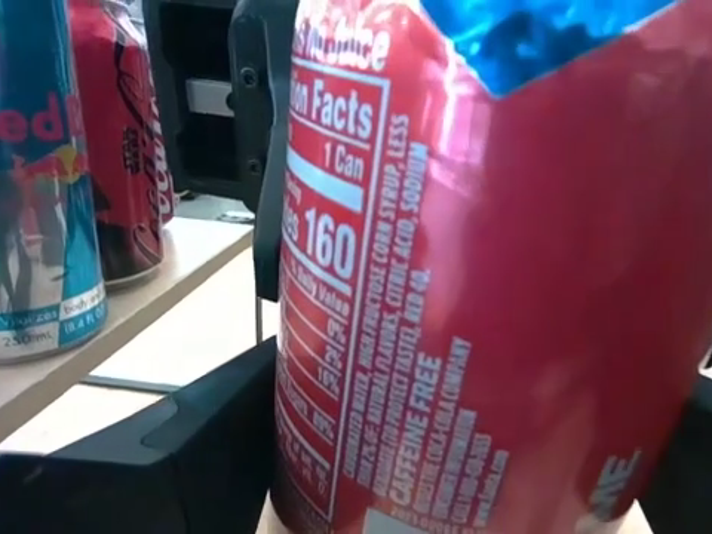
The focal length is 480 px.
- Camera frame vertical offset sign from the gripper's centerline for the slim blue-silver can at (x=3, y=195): up
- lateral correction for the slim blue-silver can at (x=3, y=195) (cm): left 13
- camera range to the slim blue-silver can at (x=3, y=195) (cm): 14
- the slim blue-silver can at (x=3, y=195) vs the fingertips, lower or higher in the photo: higher
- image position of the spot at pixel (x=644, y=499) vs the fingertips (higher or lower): lower
